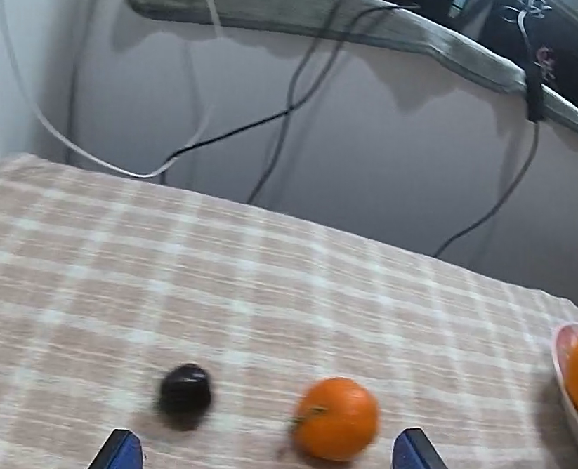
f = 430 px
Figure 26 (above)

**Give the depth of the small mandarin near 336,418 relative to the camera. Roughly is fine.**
16 cm

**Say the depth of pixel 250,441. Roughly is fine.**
17 cm

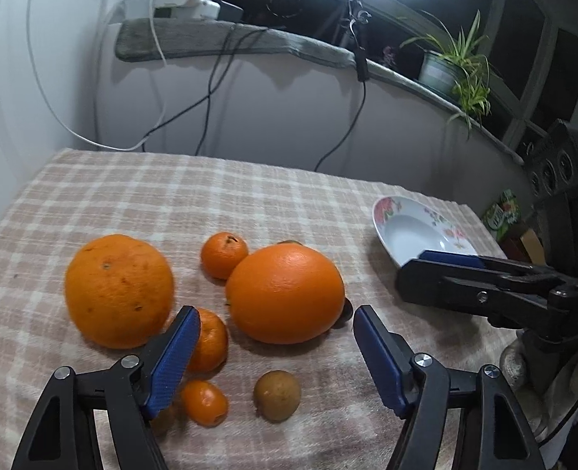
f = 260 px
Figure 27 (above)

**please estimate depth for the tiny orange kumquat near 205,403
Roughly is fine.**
11 cm

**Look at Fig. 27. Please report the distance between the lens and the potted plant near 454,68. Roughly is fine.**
44 cm

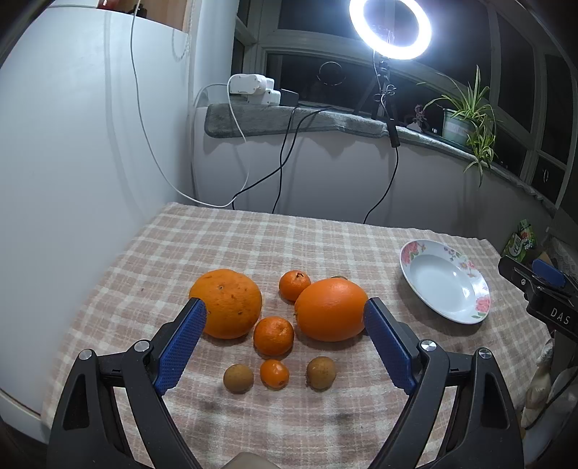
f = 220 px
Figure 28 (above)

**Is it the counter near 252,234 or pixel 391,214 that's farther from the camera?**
pixel 391,214

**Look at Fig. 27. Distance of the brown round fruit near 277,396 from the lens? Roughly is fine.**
12 cm

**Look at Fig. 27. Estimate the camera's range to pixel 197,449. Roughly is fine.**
10 cm

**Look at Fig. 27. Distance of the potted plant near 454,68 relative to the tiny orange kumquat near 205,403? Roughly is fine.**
75 cm

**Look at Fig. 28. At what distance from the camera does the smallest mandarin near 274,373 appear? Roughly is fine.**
17 cm

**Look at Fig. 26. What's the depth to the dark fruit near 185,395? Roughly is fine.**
16 cm

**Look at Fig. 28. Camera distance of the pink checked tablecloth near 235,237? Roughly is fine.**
35 cm

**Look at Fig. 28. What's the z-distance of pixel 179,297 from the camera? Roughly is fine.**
24 cm

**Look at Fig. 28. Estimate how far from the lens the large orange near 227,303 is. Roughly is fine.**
19 cm

